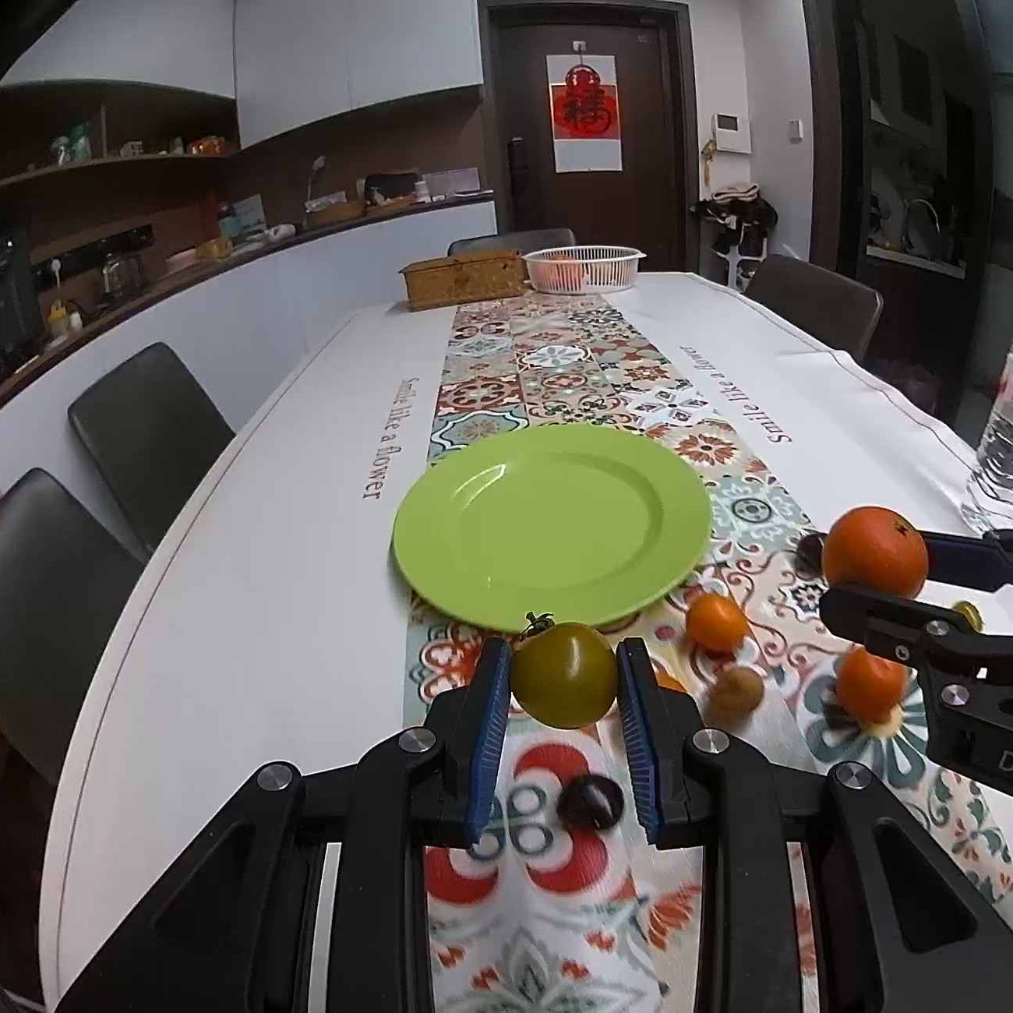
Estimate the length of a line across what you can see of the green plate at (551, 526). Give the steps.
Physical size ~ 21.6 cm
Opposite edges: (391, 540), (711, 515)
Size in the image = sqrt((711 - 391)**2 + (540 - 515)**2) = 321 px
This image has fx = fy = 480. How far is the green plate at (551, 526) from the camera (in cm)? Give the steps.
Depth = focal length * physical size / size in the image = 480 * 21.6 / 321 = 32.3 cm
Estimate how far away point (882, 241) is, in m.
1.644
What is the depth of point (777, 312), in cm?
77.8
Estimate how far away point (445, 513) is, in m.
0.342
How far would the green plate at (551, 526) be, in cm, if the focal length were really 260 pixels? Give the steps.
Depth = focal length * physical size / size in the image = 260 * 21.6 / 321 = 17.5 cm
